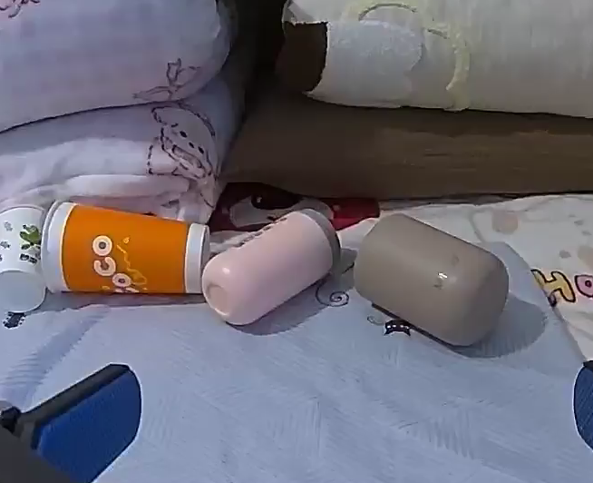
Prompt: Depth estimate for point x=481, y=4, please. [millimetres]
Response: The camera is 631 millimetres from point x=481, y=4.

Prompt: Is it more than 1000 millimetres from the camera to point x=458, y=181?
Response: no

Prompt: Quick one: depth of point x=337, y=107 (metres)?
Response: Close to 0.714 metres.

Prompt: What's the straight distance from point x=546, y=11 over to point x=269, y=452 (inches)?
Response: About 19.8 inches.

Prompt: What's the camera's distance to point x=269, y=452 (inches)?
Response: 16.8 inches.

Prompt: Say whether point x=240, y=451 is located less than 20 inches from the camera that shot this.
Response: yes

